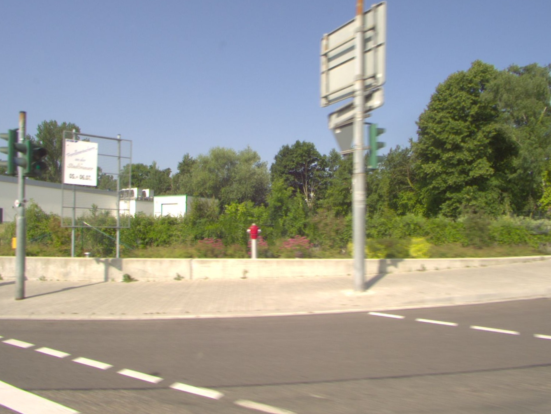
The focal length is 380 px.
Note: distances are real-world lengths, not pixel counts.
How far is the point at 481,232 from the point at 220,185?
57.8 metres

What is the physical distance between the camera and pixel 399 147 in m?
52.4

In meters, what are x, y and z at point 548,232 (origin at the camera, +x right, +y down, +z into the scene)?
(16.33, 1.50, 23.78)

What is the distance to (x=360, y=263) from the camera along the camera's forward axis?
7192mm

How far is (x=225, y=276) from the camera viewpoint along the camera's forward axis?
8.90 m

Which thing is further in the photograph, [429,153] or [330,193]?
[330,193]

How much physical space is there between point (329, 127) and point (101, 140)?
6.72 metres

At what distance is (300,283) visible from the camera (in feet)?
27.2

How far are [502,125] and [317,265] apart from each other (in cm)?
3527

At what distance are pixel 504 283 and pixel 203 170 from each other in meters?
61.3

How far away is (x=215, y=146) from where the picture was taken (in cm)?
6642

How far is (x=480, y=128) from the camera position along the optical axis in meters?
43.9

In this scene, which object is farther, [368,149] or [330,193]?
[330,193]

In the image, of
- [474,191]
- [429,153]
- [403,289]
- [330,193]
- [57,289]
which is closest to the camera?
[403,289]

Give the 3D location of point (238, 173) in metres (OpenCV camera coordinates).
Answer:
(-6.20, -5.33, 63.37)

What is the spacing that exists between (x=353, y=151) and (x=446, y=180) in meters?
36.8

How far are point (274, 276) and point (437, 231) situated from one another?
1746 cm

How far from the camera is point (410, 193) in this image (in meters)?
46.7

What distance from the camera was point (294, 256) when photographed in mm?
9968

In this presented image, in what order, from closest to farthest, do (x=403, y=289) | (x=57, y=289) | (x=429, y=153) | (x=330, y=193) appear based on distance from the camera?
(x=403, y=289), (x=57, y=289), (x=429, y=153), (x=330, y=193)

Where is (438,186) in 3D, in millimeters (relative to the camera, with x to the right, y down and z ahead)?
(18520, -2254, 44714)

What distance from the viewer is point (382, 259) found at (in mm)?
9312

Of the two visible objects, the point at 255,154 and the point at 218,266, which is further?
the point at 255,154
